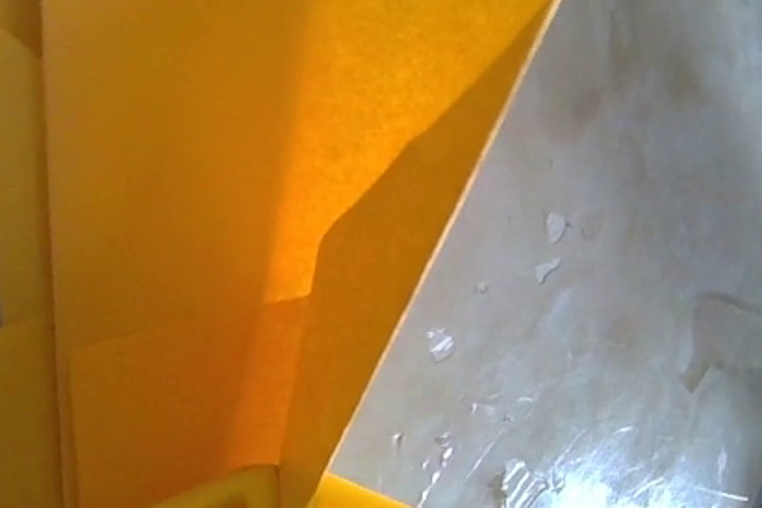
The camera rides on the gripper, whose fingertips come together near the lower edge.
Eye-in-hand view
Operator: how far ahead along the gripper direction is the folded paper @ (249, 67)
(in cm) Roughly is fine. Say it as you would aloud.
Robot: three centimetres
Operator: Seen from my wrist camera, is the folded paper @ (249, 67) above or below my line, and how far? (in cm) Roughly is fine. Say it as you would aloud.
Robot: five centimetres up
